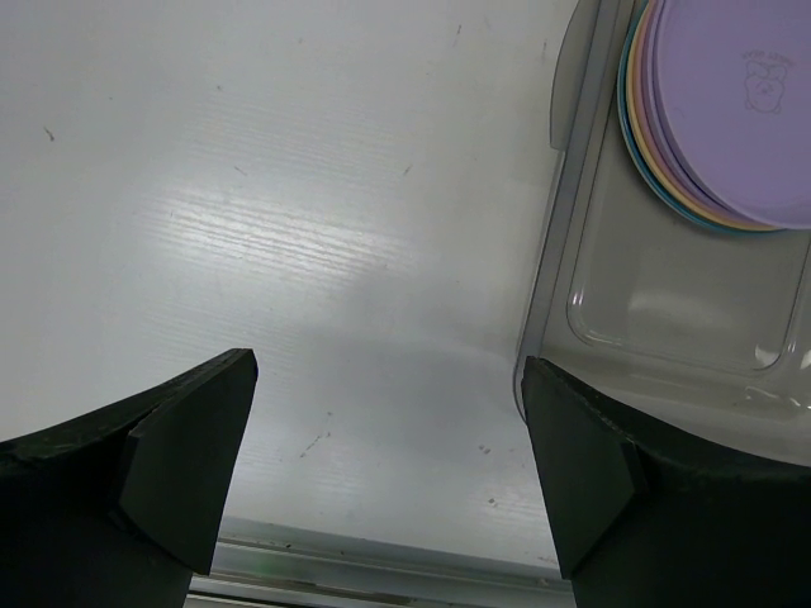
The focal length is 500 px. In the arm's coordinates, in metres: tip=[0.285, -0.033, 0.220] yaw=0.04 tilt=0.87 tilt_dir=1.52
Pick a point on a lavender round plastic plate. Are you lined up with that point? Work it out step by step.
Lavender round plastic plate: at (733, 57)
Going straight down, the gripper lands at: (366, 326)
Error right in the image ≈ 0.236 m
Error up in the image ≈ 0.181 m
Image right, in the arm's axes = (cos(yaw), sin(yaw)) = (cos(0.04), sin(0.04)) = (0.999, 0.040)
Image up, in the arm's axes = (-sin(yaw), cos(yaw)) = (-0.040, 0.999)
Move = error right × image right + error up × image up = 0.236 × (0.999, 0.040) + 0.181 × (-0.040, 0.999) = (0.229, 0.190) m
Goal = tip + move = (0.285, -0.033) + (0.229, 0.190) = (0.514, 0.157) m
Distance to move = √(0.229² + 0.190²) = 0.298 m
Lined up (within 0.02 m)? 0.298 ≥ 0.02, so no
